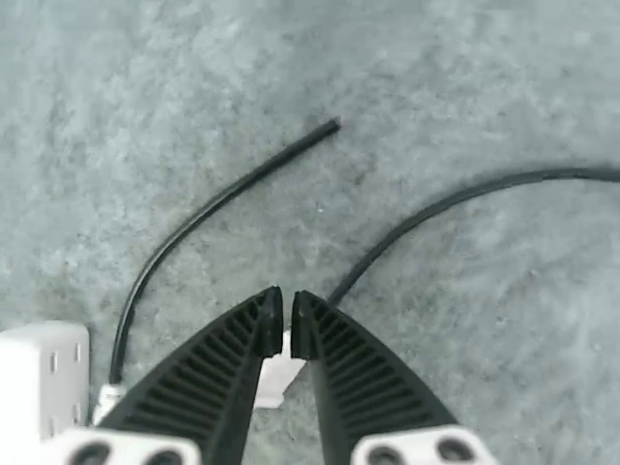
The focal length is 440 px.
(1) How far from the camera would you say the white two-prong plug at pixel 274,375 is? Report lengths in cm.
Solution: 15.2 cm.
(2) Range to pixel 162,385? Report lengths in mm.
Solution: 89 mm.
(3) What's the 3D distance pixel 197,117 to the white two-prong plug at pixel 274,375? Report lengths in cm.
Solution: 9.4 cm.
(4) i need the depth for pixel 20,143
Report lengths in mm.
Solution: 172 mm.
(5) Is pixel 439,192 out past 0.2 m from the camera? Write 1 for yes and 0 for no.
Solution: 0
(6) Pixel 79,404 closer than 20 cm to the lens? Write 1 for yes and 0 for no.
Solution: 1
